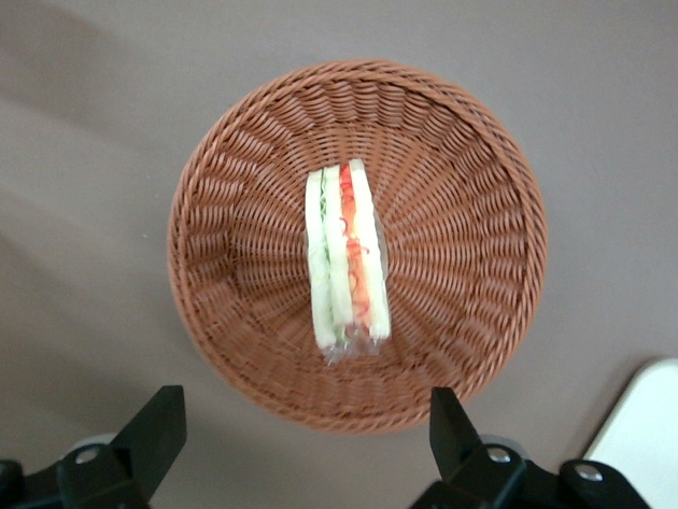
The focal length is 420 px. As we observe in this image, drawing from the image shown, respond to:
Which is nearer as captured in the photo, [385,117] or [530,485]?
[530,485]

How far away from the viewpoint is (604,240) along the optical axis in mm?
371

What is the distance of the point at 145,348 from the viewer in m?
0.40

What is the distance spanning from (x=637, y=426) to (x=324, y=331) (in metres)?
0.34

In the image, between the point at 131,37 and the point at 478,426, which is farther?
the point at 478,426

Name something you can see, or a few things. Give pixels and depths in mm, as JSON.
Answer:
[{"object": "basket", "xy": [457, 265], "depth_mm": 361}]

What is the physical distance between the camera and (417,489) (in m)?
0.41

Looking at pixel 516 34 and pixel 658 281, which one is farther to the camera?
pixel 658 281

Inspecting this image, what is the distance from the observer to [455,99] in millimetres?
302

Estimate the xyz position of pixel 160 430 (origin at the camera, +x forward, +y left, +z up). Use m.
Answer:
(0.127, 0.055, -0.054)

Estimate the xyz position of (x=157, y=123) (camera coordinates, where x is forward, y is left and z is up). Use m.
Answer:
(0.364, 0.158, 0.114)

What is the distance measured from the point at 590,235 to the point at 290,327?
0.28 metres

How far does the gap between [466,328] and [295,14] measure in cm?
30.3

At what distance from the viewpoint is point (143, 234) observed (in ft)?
1.24

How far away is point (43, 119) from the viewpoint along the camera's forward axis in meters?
0.37

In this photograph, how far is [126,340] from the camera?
395 mm

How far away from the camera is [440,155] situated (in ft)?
1.15

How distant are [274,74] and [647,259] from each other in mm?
369
